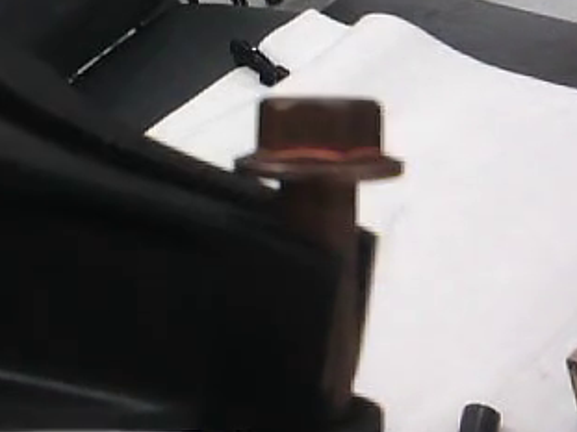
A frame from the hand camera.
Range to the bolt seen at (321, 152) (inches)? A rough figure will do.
4 in
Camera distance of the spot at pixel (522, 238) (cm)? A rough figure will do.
51 cm
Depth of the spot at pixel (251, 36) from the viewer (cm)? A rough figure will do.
144 cm
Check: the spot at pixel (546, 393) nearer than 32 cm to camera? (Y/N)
N
